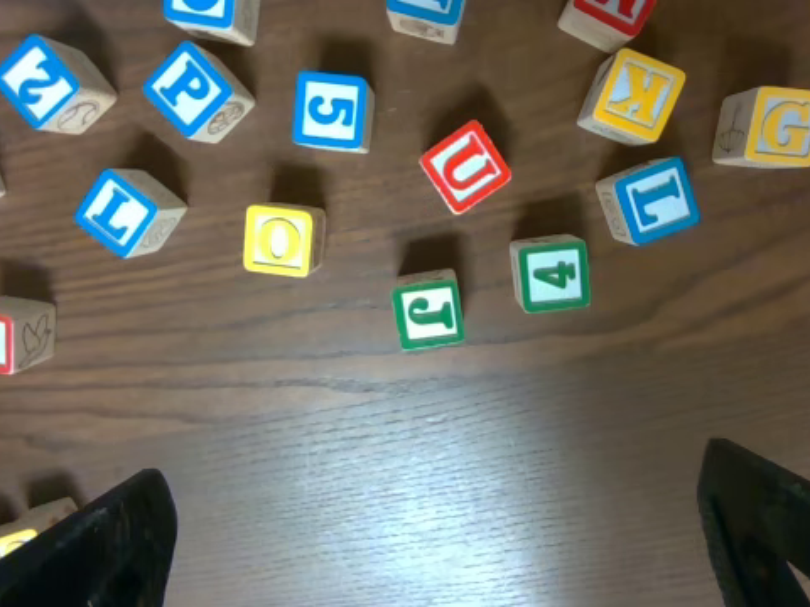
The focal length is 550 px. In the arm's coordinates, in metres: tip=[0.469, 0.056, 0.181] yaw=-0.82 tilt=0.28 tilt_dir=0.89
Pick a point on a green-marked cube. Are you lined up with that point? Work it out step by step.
Green-marked cube: pixel (426, 292)
Going straight down, the gripper lands at: (433, 324)
Gap right in the picture ≈ -0.004 m
Gap up in the picture ≈ 0.015 m
Picture right, in the arm's axes = (cos(yaw), sin(yaw)) = (cos(-0.82), sin(-0.82)) = (0.682, -0.731)
Picture up, in the arm's axes = (-sin(yaw), cos(yaw)) = (0.731, 0.682)
Move = gap right × picture right + gap up × picture up = -0.004 × (0.682, -0.731) + 0.015 × (0.731, 0.682) = (0.008, 0.013) m
Target = tip + move = (0.469, 0.056) + (0.008, 0.013) = (0.477, 0.069) m
Length of the move = √(0.008² + 0.013²) = 0.015 m
Lined up (within 0.02 m)? 0.015 < 0.02, so yes
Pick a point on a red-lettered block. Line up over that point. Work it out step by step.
Red-lettered block: pixel (466, 169)
Going straight down, the gripper lands at: (433, 324)
Gap right in the picture ≈ 0.013 m
Gap up in the picture ≈ 0.068 m
Picture right, in the arm's axes = (cos(yaw), sin(yaw)) = (cos(-0.82), sin(-0.82)) = (0.682, -0.731)
Picture up, in the arm's axes = (-sin(yaw), cos(yaw)) = (0.731, 0.682)
Move = gap right × picture right + gap up × picture up = 0.013 × (0.682, -0.731) + 0.068 × (0.731, 0.682) = (0.059, 0.037) m
Target = tip + move = (0.469, 0.056) + (0.059, 0.037) = (0.528, 0.093) m
Length of the move = √(0.059² + 0.037²) = 0.070 m
Lined up before the move (within 0.02 m)? 0.070 ≥ 0.02, so no
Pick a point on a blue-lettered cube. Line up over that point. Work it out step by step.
Blue-lettered cube: pixel (196, 91)
Going straight down, the gripper lands at: (433, 324)
Gap right in the picture ≈ -0.103 m
Gap up in the picture ≈ 0.101 m
Picture right, in the arm's axes = (cos(yaw), sin(yaw)) = (cos(-0.82), sin(-0.82)) = (0.682, -0.731)
Picture up, in the arm's axes = (-sin(yaw), cos(yaw)) = (0.731, 0.682)
Move = gap right × picture right + gap up × picture up = -0.103 × (0.682, -0.731) + 0.101 × (0.731, 0.682) = (0.004, 0.144) m
Target = tip + move = (0.469, 0.056) + (0.004, 0.144) = (0.473, 0.200) m
Length of the move = √(0.004² + 0.144²) = 0.144 m
Lined up before the move (within 0.02 m)? 0.144 ≥ 0.02, so no
